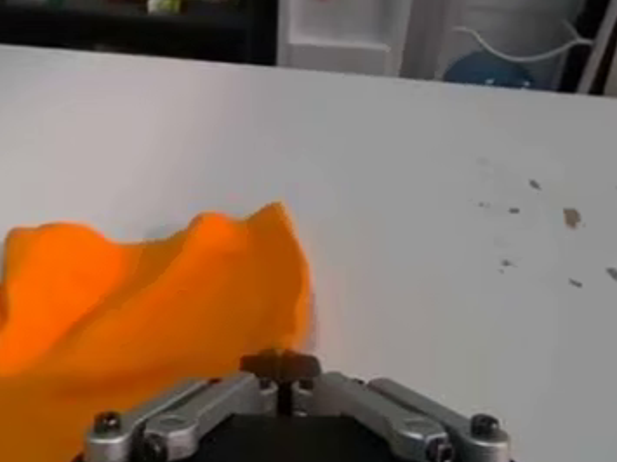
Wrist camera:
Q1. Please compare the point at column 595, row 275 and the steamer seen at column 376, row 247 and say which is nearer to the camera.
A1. Steamer not visible.

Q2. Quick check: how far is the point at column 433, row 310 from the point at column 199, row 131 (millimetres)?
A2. Around 193 millimeters.

